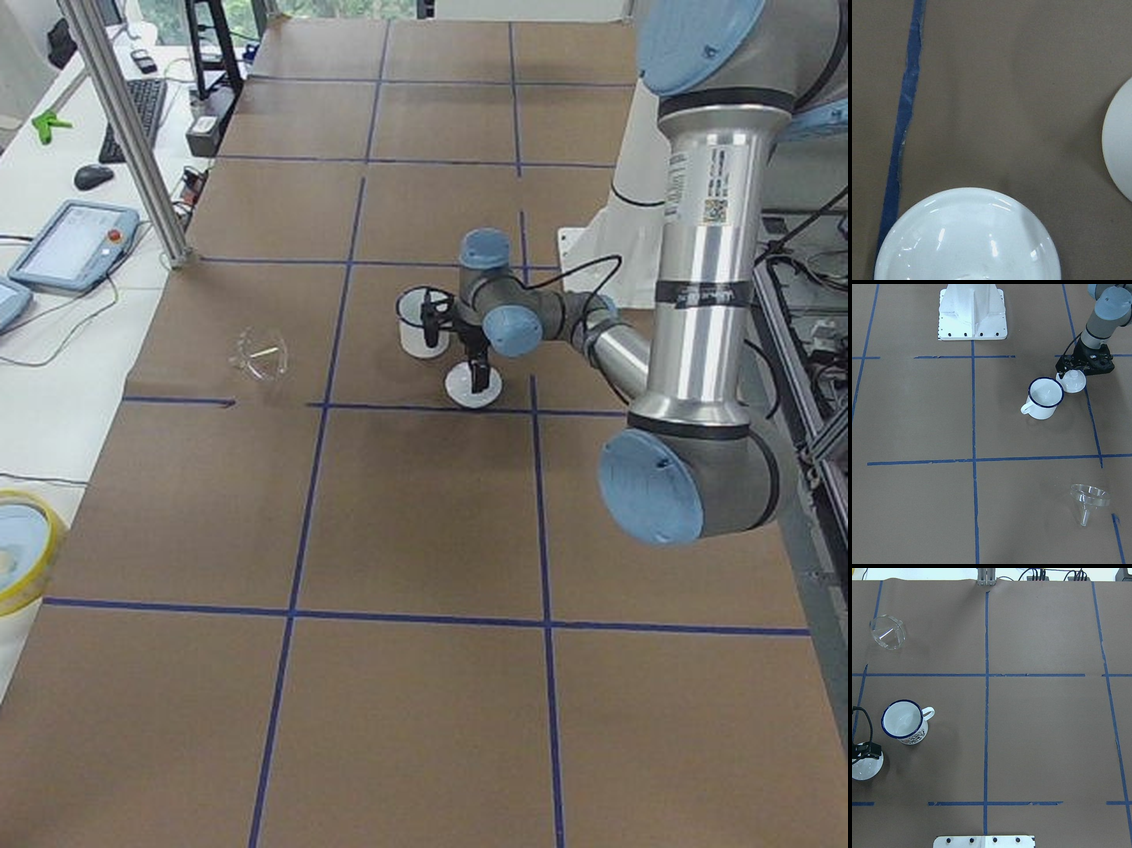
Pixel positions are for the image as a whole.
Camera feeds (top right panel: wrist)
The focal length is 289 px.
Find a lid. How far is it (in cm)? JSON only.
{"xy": [967, 236], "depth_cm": 16.3}
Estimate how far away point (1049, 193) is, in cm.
17.9
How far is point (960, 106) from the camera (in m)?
0.177
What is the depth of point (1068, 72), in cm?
17.9
